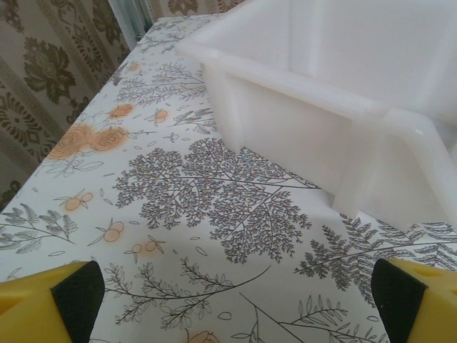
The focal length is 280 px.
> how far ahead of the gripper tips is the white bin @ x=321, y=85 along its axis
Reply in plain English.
That'd be 0.059 m.
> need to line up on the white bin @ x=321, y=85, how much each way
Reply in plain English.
Move 0.038 m to the right and 0.053 m up to align with the white bin @ x=321, y=85.
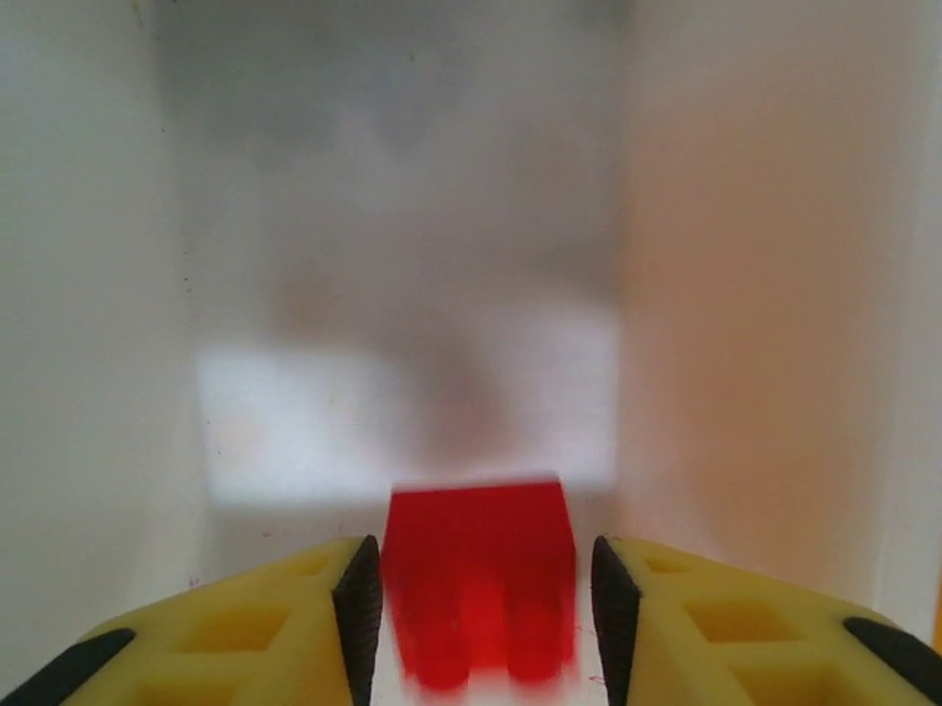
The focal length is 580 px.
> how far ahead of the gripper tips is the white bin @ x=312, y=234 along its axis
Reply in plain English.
That'd be 0.055 m.
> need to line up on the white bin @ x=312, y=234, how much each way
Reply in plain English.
Move 0.038 m to the left and 0.041 m up to align with the white bin @ x=312, y=234.
